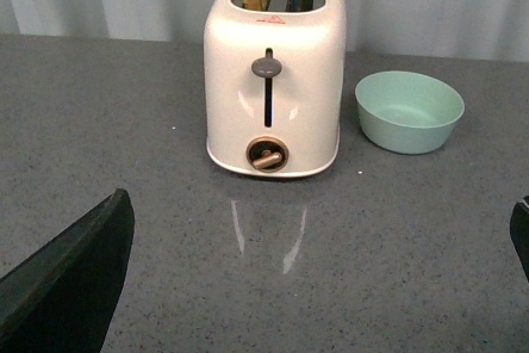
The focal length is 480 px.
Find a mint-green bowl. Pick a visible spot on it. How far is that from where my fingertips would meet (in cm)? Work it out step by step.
Where the fingertips would meet: pixel (317, 209), depth ≈ 10.2 cm
Mint-green bowl: pixel (410, 111), depth ≈ 58.3 cm
Forward = object depth - fingertip depth = 58.3 - 10.2 = 48.1 cm
Right of the fingertips ≈ 15.6 cm
Down from the fingertips ≈ -1.9 cm
Straight-line distance = √(forward² + right² + down²) = √(48.1² + 15.6² + (-1.9)²) = 50.6 cm
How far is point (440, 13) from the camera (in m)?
0.702
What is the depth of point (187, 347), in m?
0.323
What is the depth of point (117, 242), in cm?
9.2
